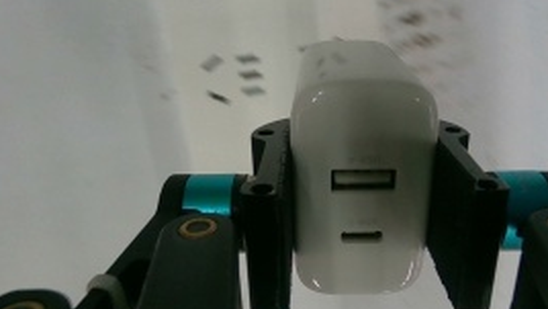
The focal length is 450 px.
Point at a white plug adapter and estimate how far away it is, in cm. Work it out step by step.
Location: (364, 121)
Opposite edges: (295, 167), (432, 167)
Size in the image = 432 - 295 = 137 px
Actual size ~ 3.0 cm
Distance = focal length * actual size / size in the image = 450 * 3.0 / 137 = 9.9 cm
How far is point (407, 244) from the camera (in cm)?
10.4
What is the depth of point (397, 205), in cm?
9.9
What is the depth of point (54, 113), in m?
0.202
